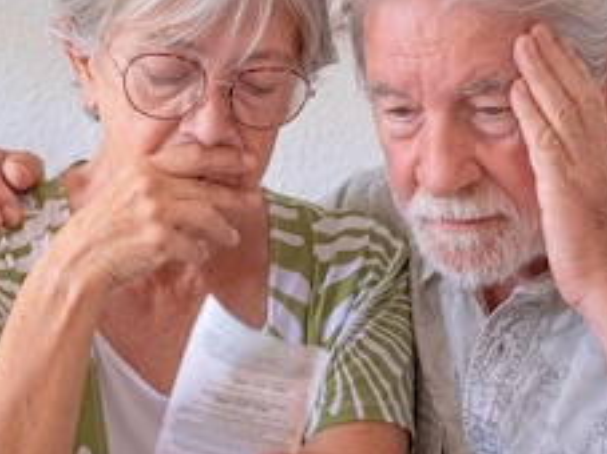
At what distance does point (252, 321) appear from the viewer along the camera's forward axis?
1.91 m

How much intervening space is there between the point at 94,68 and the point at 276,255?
25 cm

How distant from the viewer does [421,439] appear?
6.35 ft

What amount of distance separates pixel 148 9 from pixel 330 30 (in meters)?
0.18

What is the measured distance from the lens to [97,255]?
5.75ft

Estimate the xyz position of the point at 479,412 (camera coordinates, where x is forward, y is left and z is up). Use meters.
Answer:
(1.90, -0.16, -0.17)

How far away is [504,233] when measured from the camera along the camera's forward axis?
1.79 meters

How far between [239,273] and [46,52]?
2.47ft

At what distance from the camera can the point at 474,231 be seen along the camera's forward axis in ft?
5.85

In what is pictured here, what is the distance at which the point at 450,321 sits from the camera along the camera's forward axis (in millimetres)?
1955

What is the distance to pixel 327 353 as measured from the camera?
5.85 feet

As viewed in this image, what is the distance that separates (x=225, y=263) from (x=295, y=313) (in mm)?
82

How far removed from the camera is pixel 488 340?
1902mm

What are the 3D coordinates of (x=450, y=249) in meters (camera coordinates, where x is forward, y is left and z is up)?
(1.79, -0.13, -0.02)

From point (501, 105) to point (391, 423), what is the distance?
0.31m

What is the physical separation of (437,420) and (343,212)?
0.23 m

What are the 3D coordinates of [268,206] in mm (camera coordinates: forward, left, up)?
(2005, 33, 19)

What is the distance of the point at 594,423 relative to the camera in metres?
1.85
